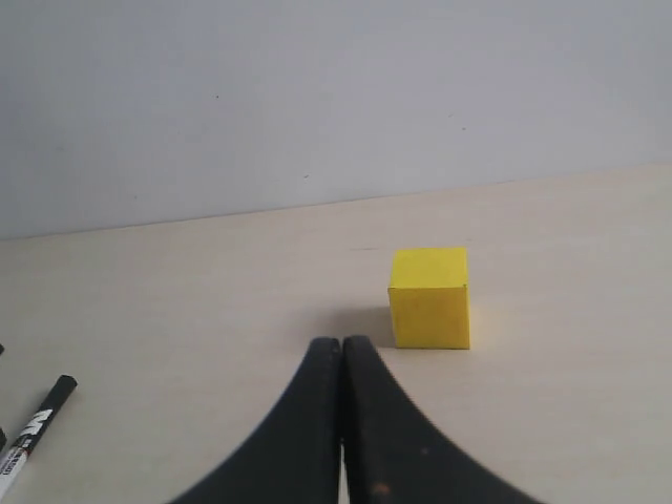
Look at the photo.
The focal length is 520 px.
Find the depth of the cube located at (431, 298). Tell me briefly.
About 37.7 centimeters.

what depth is the point at (495, 354) at
Tell me briefly.
It's roughly 38.5 centimeters from the lens.

Estimate the camera's range to the point at (260, 254). Tell me briefly.
Estimated at 58.1 centimeters.

Work out how far the point at (130, 443) is from the camera's viewpoint. Tell me briefly.
Looks like 35.6 centimeters.

Does the camera see the point at (484, 347) at a greater distance than the point at (27, 266)?
no

